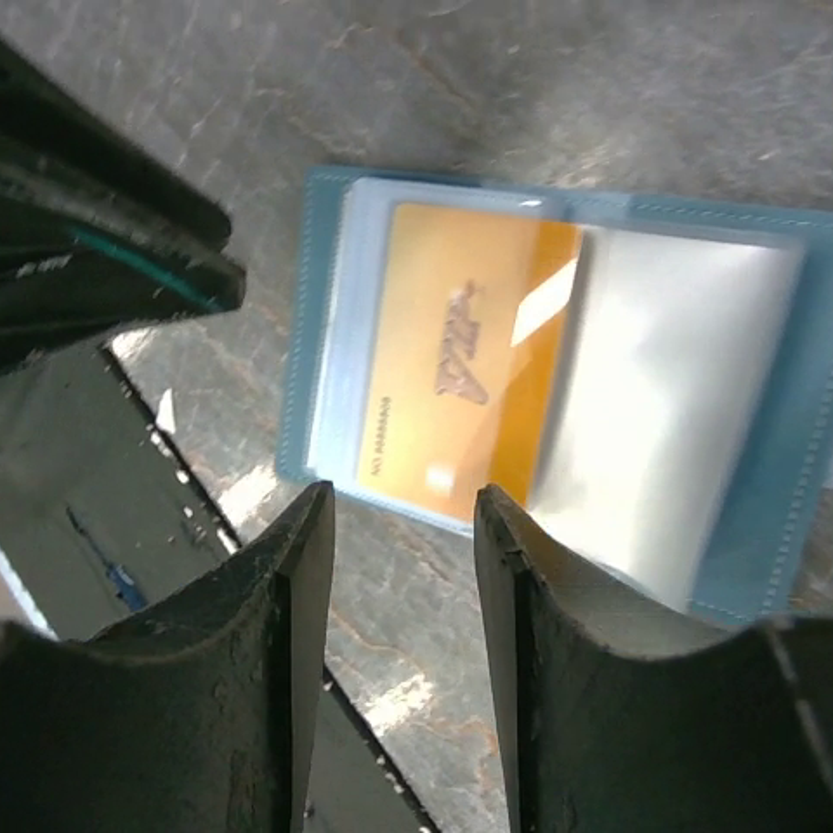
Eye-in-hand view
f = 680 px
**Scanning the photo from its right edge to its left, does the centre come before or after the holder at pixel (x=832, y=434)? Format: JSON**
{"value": "after"}

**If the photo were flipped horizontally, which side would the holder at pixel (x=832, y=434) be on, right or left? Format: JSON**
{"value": "left"}

